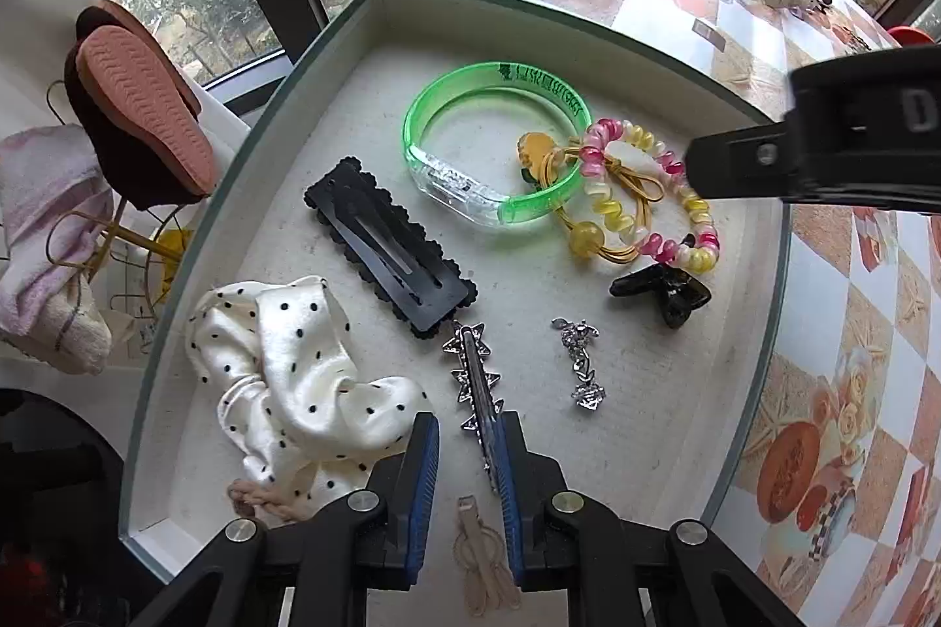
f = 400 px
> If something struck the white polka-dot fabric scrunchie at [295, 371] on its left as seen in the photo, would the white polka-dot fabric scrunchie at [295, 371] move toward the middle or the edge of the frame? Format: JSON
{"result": "the middle"}
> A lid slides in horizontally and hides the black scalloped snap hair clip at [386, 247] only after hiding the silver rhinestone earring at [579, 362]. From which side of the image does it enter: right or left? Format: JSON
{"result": "right"}
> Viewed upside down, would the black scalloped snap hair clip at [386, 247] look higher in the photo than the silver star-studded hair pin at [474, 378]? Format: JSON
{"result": "no"}
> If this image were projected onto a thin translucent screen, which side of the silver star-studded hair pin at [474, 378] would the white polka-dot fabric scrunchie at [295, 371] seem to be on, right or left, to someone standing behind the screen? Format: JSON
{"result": "right"}
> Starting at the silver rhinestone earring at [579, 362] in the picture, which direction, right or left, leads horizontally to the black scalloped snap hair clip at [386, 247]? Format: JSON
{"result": "left"}
